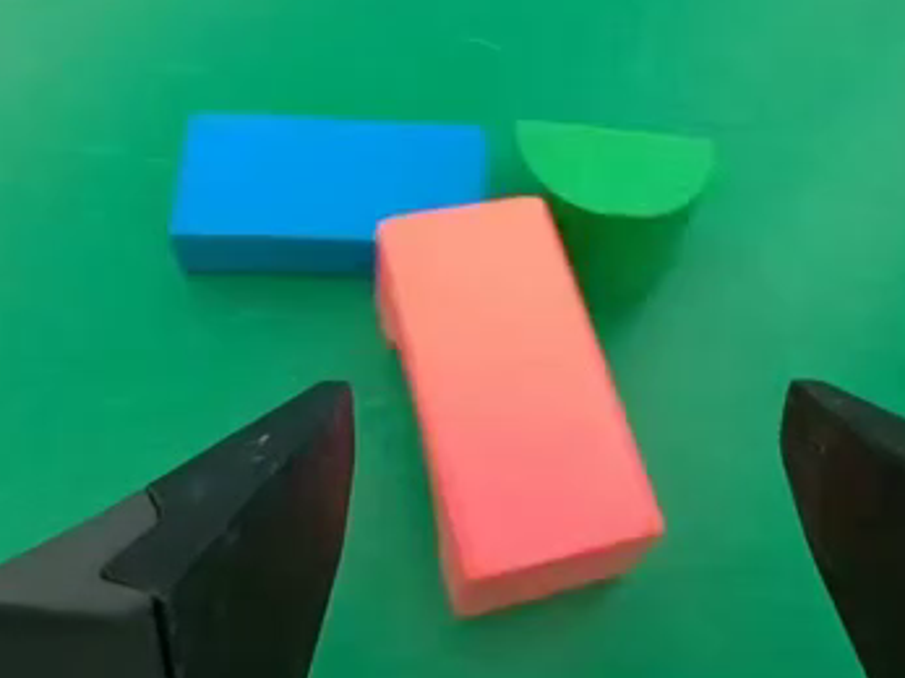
<question>Report the depth value at the blue bar @ (319, 191).
[A] 167 mm [B] 83 mm</question>
<answer>[A] 167 mm</answer>
<question>Roughly how far is the pink bar @ (512, 395) from the blue bar @ (319, 191) in the actual scene?
[A] 341 mm [B] 193 mm [C] 62 mm [D] 110 mm</question>
<answer>[C] 62 mm</answer>
<question>If I'm looking through this camera, how far away is the pink bar @ (512, 395)?
[A] 131 mm [B] 197 mm</question>
<answer>[A] 131 mm</answer>
<question>how long the green half-round @ (616, 178) in real life
[A] 15 mm [B] 71 mm [C] 154 mm [D] 33 mm</question>
<answer>[D] 33 mm</answer>
